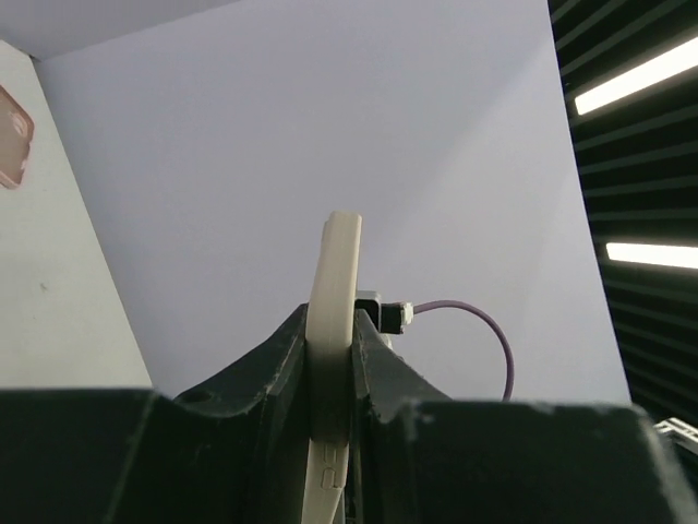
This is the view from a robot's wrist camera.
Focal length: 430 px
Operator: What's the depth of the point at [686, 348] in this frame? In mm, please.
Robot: ~2369mm
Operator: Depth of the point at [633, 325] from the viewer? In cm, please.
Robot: ~272.5cm
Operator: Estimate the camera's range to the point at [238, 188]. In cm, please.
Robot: ~79.1cm
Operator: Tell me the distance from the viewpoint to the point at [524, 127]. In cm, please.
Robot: ~85.1cm
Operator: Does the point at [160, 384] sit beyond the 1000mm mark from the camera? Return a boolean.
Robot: false
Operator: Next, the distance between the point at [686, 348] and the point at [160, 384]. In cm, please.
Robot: ~275.1cm
